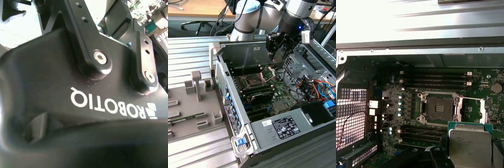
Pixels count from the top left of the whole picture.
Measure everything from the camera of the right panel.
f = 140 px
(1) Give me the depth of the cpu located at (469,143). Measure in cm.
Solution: 14 cm, roughly.
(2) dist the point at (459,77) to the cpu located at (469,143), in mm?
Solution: Best guess: 182 mm.
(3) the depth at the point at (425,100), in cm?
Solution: Close to 31 cm.
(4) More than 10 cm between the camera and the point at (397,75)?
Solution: Yes
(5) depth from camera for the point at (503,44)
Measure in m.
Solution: Looks like 0.15 m.
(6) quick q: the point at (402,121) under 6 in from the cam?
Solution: No
